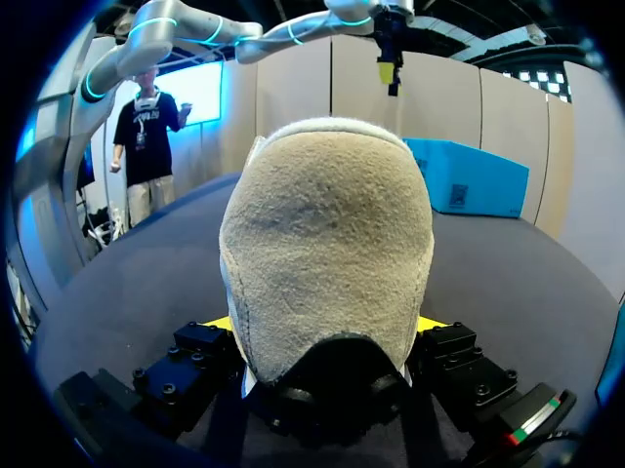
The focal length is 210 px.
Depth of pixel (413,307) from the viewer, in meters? 0.067 m
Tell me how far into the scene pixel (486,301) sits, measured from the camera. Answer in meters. 0.143 m
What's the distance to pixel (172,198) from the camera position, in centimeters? 117.1 cm
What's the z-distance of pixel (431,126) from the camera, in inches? 56.9 in
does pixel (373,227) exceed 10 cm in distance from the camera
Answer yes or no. no
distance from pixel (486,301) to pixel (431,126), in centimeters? 185.4 cm
